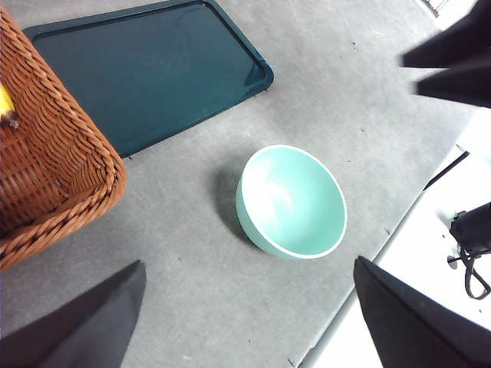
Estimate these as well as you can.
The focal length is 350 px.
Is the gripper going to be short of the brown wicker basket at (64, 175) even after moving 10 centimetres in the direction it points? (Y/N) Y.
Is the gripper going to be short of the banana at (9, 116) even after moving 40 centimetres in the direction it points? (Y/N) N.
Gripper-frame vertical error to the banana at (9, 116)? 2.6 centimetres up.
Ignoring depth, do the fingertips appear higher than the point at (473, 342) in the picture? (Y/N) Y.
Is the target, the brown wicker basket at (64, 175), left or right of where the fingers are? Left.
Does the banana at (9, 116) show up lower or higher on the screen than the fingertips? Higher.
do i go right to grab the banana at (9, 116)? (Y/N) N.
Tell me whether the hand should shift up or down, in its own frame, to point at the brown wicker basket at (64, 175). Down.
